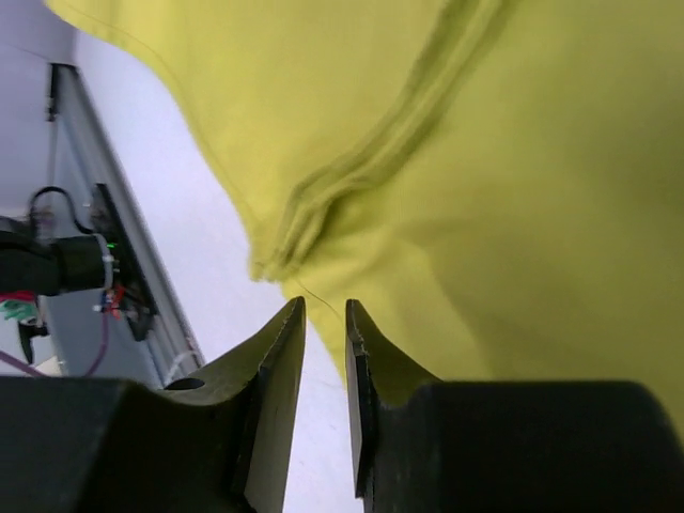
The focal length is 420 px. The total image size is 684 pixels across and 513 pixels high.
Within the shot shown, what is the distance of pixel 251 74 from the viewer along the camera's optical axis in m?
0.248

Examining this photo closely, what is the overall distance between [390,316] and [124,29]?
295mm

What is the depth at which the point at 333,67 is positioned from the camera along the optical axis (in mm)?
207

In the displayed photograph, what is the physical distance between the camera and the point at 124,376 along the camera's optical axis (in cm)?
54.5

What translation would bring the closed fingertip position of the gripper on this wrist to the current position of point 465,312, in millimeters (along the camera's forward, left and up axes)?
(28, -59, -5)

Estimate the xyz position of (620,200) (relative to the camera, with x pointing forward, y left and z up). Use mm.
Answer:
(133, -89, 20)

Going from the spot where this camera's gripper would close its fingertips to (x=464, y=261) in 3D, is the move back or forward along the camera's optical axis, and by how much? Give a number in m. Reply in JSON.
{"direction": "forward", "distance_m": 0.026}

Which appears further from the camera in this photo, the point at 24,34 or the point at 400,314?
the point at 24,34

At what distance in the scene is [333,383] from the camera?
245mm

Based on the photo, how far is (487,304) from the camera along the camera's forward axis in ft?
0.558

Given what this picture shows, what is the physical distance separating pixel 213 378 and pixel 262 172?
0.638 feet

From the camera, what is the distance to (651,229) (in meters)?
0.128

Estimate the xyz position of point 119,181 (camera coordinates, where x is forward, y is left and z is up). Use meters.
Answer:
(0.476, 0.256, 0.094)

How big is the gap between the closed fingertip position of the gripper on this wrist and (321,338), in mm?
96

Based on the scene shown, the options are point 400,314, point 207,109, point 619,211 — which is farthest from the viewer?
point 207,109

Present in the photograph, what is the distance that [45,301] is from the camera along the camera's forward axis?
887 mm

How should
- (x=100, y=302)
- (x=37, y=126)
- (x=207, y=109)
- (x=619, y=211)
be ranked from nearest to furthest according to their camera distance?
(x=619, y=211) < (x=207, y=109) < (x=100, y=302) < (x=37, y=126)

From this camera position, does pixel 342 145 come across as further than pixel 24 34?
No

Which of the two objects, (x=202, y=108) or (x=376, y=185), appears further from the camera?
(x=202, y=108)

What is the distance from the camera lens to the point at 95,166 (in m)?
0.529

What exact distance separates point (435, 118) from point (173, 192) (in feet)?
0.898

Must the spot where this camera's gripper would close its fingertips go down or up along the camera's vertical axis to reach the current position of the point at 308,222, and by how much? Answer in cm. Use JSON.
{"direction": "up", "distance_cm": 3.6}

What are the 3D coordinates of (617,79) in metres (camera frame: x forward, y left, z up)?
(0.129, -0.086, 0.057)

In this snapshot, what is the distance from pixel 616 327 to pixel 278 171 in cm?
18.4

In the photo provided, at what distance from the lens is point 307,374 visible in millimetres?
263

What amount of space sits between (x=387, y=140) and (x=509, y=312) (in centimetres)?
9.0

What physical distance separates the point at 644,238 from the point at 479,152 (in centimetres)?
6.5
